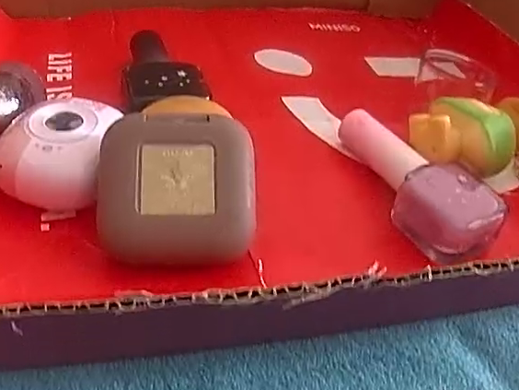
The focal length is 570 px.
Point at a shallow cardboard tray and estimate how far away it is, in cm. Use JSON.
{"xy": [112, 313], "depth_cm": 12.2}
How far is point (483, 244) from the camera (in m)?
0.192
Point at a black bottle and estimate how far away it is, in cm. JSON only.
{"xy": [158, 73], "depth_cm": 22.8}
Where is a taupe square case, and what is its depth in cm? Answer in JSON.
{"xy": [177, 188], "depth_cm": 17.1}
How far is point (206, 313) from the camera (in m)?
0.130
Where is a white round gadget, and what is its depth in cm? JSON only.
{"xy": [57, 151], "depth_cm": 18.3}
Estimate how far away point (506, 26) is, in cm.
30.3
